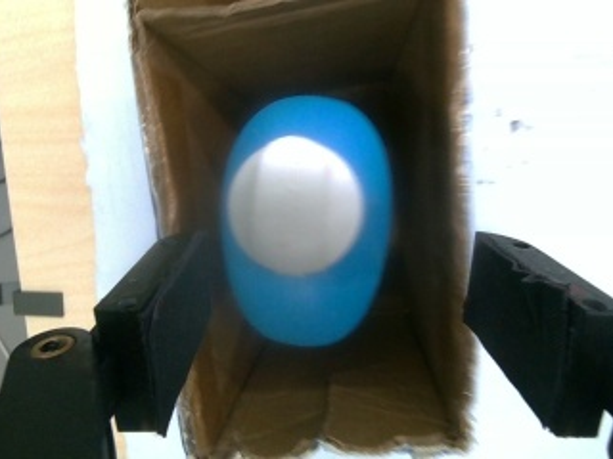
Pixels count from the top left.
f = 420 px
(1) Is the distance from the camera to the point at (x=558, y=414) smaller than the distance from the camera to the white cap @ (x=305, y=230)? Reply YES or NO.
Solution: YES
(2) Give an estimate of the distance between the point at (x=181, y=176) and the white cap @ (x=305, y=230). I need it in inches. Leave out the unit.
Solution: 2.7
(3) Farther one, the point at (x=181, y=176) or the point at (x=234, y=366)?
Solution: point at (x=234, y=366)
